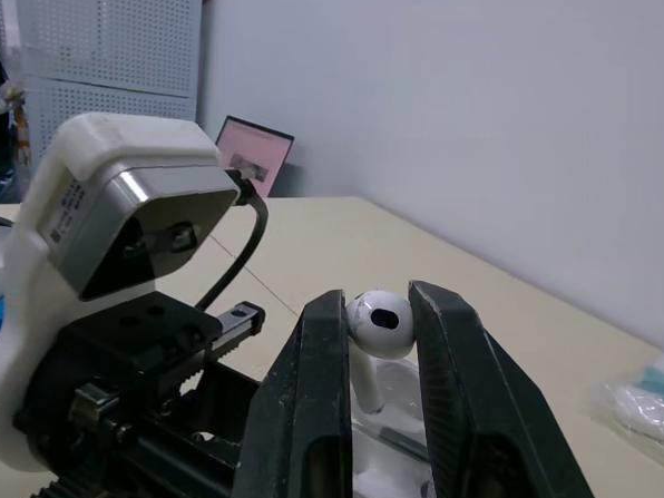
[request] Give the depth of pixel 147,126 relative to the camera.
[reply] 4 in
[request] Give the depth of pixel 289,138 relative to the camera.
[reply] 39 in
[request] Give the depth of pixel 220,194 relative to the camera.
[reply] 5 in
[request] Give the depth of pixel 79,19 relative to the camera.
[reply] 44 in
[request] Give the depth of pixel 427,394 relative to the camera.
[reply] 3 in
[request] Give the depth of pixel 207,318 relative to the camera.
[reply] 6 in
